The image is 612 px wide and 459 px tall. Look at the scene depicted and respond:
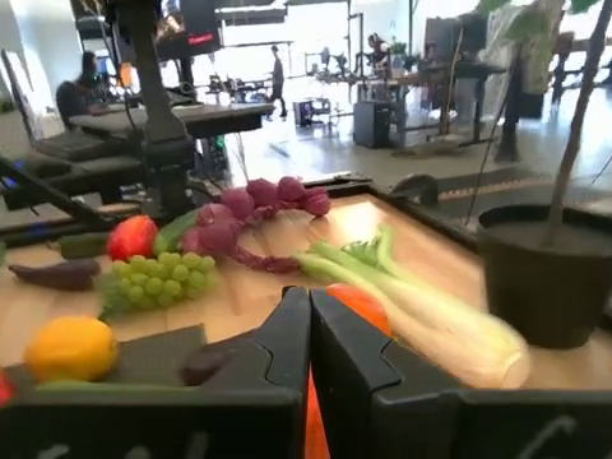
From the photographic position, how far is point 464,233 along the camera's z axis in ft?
1.891

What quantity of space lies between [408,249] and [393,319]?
0.674 ft

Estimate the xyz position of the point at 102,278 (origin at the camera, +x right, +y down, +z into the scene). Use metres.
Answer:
(-0.235, 0.057, 0.458)

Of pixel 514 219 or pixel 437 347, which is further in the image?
pixel 514 219

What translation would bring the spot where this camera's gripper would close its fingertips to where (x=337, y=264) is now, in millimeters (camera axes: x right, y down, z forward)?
(34, 22, 380)

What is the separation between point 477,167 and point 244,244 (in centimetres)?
366.3

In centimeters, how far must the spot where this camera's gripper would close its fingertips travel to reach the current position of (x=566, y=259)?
28.3

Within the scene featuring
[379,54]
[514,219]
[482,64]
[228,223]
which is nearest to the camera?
[514,219]

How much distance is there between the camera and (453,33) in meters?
4.098

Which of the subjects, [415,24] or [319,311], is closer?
[319,311]

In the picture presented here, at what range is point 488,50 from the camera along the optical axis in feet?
13.288

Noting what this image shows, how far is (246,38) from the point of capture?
4341mm

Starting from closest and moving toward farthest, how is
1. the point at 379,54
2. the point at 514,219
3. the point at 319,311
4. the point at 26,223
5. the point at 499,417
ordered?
the point at 499,417, the point at 319,311, the point at 514,219, the point at 26,223, the point at 379,54

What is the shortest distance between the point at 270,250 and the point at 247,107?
709mm

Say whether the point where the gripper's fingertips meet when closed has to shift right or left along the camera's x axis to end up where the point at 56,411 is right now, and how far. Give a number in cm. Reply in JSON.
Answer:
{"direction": "left", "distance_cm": 2.2}

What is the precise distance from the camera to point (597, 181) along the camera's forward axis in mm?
3344

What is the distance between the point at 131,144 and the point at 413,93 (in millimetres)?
4062

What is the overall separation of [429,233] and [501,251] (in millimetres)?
271

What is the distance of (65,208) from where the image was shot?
659 millimetres

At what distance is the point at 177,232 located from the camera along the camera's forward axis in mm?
589

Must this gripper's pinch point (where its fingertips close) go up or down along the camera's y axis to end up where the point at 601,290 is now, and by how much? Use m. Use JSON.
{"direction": "down", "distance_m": 0.027}

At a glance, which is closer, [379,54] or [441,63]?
[441,63]

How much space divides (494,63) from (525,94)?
0.427m

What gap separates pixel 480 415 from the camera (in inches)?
1.43

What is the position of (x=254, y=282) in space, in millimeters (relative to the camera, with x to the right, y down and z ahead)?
(-65, 65, 506)

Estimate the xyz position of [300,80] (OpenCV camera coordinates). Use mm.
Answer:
(-79, -1769, 4937)

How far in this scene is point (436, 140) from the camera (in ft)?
15.068
